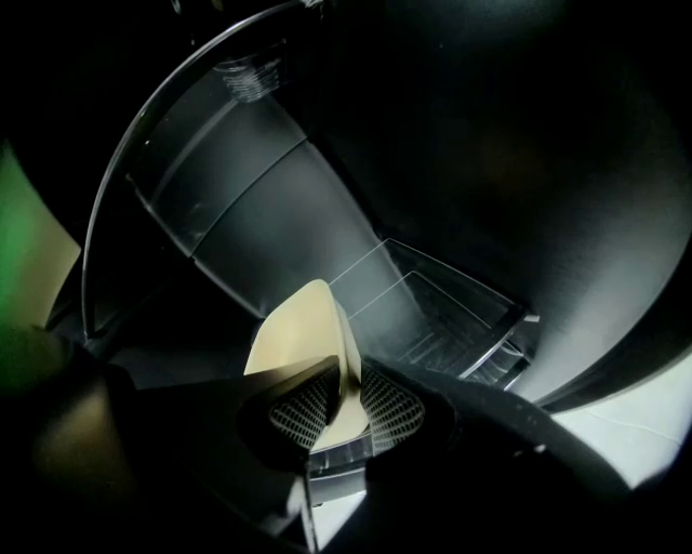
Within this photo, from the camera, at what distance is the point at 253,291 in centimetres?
27.7

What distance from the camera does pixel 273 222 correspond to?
229 millimetres

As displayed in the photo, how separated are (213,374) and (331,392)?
0.216 meters

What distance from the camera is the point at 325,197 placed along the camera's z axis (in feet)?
0.748

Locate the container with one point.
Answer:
(293, 338)

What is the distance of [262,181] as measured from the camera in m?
0.199

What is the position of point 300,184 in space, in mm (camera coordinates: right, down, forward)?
(-69, -130, 213)

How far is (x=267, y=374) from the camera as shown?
0.224 ft

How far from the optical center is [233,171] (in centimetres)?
18.3

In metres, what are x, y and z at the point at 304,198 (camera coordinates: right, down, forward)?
(-0.064, -0.112, 0.223)

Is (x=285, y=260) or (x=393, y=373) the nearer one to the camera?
(x=393, y=373)

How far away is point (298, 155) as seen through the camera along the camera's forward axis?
0.193 metres

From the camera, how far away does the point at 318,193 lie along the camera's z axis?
0.732 feet

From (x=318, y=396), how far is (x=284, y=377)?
0.024 meters

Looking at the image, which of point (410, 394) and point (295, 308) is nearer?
point (410, 394)

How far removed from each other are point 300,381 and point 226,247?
25.9 cm

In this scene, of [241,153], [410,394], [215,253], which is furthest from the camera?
[215,253]

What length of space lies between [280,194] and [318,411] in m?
0.252
